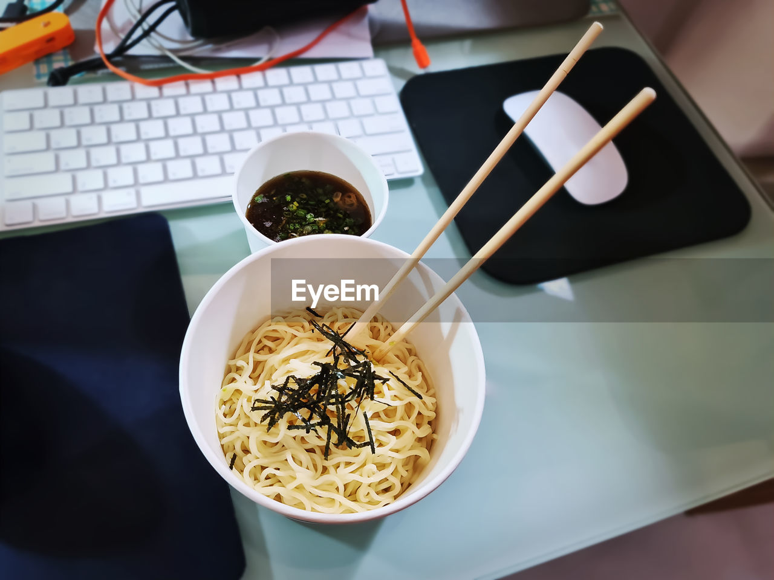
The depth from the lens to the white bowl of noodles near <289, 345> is 37.8 centimetres.
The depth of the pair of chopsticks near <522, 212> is 29.0 centimetres.
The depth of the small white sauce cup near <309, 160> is 41.0 centimetres.
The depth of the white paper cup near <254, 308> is 37.3 centimetres.
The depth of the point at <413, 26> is 56.5 centimetres.
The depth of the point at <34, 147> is 44.9 centimetres.
